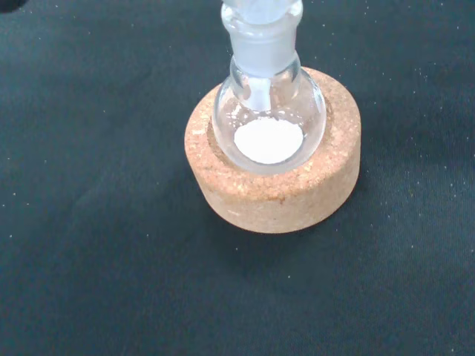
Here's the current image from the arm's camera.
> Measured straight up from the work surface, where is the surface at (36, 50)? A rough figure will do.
0mm
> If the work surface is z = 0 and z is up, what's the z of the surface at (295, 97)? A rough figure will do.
47mm
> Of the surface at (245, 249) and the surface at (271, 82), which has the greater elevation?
the surface at (271, 82)
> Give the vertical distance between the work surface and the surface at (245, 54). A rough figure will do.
73mm
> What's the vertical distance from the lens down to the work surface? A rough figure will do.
180mm
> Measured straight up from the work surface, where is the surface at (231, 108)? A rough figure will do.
44mm
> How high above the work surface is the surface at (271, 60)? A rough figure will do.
71mm
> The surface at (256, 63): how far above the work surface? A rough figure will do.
70mm
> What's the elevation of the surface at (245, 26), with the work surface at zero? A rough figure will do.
86mm
